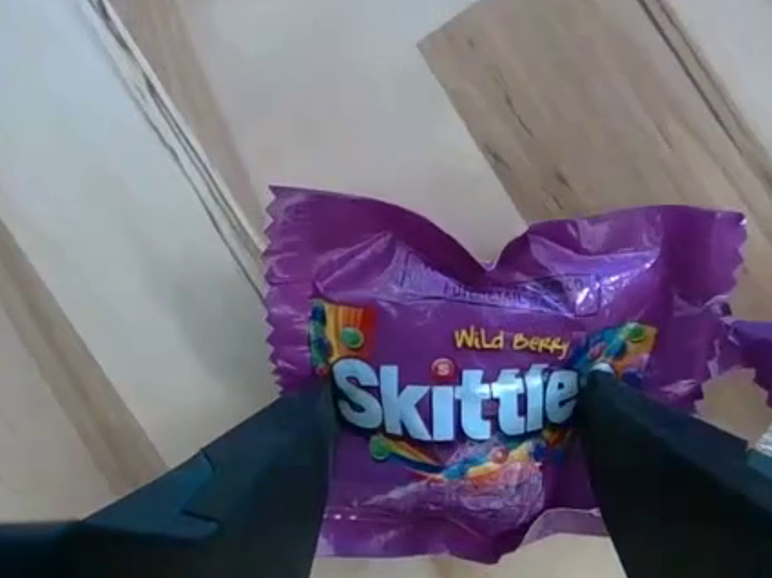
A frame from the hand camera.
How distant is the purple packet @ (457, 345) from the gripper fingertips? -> 0.021 m
